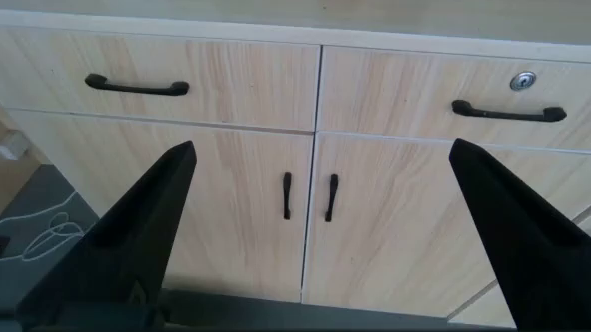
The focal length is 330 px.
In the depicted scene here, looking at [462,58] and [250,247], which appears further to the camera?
[250,247]

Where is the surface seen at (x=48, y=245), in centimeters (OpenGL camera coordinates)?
(-91.5, -29.6, -122.7)

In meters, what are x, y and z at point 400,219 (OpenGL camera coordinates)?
(0.206, -0.106, -0.645)

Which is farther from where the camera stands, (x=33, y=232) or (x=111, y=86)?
(x=33, y=232)

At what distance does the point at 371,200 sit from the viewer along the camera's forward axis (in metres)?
0.58

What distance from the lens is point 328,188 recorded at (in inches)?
21.91

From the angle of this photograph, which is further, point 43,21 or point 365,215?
point 365,215

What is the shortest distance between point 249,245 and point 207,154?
36.5cm

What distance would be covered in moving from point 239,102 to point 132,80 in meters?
0.13

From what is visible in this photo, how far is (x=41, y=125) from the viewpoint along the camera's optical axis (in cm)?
47.9

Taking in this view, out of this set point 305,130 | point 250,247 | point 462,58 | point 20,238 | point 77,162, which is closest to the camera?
point 462,58

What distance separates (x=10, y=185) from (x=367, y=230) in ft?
4.74

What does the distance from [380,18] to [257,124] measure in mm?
194

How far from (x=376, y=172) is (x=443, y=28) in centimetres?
23.6

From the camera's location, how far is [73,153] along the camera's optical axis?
537 millimetres

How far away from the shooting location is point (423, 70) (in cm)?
35.4

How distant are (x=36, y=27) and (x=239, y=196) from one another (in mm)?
367

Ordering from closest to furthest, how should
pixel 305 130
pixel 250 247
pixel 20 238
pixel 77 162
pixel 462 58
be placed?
1. pixel 462 58
2. pixel 305 130
3. pixel 77 162
4. pixel 250 247
5. pixel 20 238

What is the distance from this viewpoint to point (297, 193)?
57.4cm

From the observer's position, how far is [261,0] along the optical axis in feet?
1.22

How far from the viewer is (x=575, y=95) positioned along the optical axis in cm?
37.1

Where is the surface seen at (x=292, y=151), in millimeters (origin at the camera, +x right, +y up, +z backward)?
(-4, 21, -477)

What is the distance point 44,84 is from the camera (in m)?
0.41
